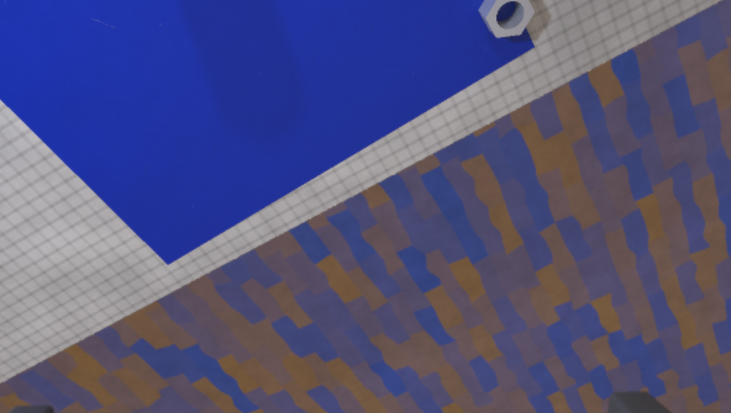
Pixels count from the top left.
Next: the nut at (515, 19) or the point at (157, 393), which is closer to the camera?

It looks like the nut at (515, 19) is nearer.

Depth-wise, which is further back, the point at (529, 361) or the point at (38, 220)?

the point at (529, 361)

Give the 3D distance separating the point at (157, 393) and the nut at (515, 19). Answer in m.

Around 1.78 metres, point to point.

Distance of the point at (390, 191) from the lens in m?

It's 1.80 metres away.

